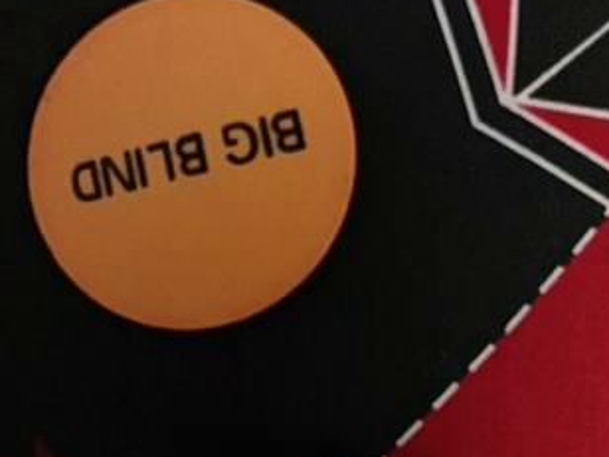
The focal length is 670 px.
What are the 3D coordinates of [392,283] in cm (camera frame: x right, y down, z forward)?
(1.3, 0.8, 9.5)

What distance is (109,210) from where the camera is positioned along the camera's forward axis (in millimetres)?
96

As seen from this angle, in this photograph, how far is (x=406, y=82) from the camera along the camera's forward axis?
95mm

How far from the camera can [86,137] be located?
96 millimetres

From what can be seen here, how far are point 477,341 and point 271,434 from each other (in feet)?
0.11

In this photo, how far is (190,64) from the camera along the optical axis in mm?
95

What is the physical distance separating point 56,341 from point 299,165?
4.6cm

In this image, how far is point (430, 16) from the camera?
9.5 cm

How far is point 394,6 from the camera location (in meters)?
0.10

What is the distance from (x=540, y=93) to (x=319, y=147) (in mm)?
34

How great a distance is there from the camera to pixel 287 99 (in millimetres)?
94

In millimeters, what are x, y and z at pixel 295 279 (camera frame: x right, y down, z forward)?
(-1, 7, 94)

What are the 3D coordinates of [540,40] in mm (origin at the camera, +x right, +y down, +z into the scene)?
(35, -28, 94)

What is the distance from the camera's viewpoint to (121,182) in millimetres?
95

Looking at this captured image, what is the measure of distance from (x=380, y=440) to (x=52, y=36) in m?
0.08

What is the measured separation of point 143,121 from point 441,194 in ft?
0.14

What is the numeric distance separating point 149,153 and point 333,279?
32 millimetres

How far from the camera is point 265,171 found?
0.09 m
